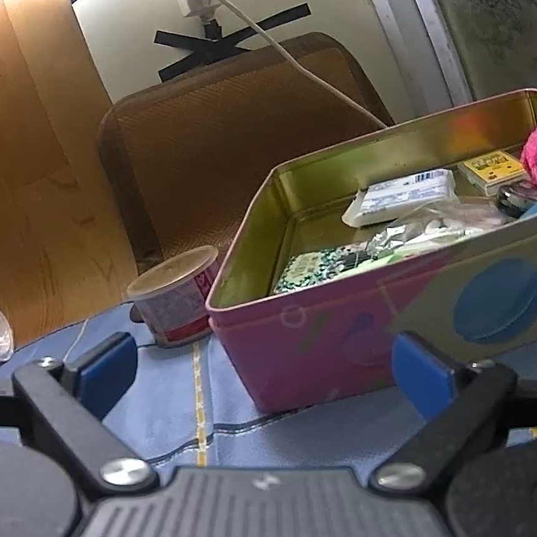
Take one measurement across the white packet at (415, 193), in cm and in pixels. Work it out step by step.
True size ≈ 11.1 cm
Opposite edges: (345, 212), (455, 183)
Size in pixels = √((455 − 345)² + (212 − 183)²) = 114 px
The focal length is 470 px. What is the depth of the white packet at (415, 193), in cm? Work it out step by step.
Depth = focal length × true size / size in pixels = 470 × 11.1 / 114 = 45.8 cm
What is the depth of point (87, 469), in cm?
5.7
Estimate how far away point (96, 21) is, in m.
0.56
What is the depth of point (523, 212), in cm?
28.3
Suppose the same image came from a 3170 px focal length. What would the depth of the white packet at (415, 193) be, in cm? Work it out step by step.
Depth = focal length × true size / size in pixels = 3170 × 11.1 / 114 = 308.7 cm
